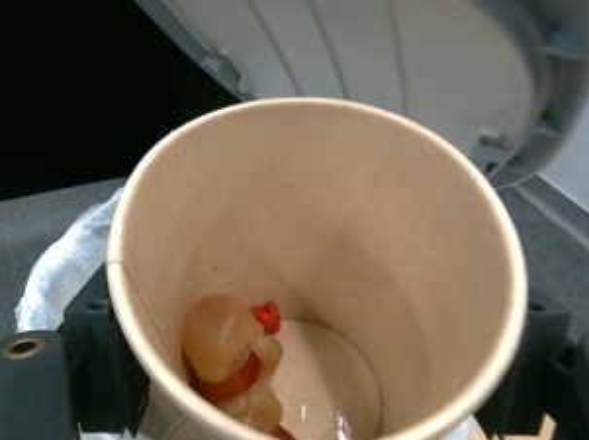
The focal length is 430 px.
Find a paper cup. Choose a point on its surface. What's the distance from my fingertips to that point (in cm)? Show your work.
Where the fingertips would meet: at (288, 267), depth ~ 11.2 cm
Paper cup: at (304, 204), depth ~ 12.8 cm
Forward = object depth - fingertip depth = 12.8 - 11.2 = 1.6 cm
Right of the fingertips ~ 0.6 cm
Down from the fingertips ~ -1.8 cm
Distance = sqrt(forward**2 + right**2 + down**2) = sqrt(1.6**2 + 0.6**2 + (-1.8)**2) = 2.5 cm
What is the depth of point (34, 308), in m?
0.192
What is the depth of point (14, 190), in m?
1.240
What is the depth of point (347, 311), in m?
0.157
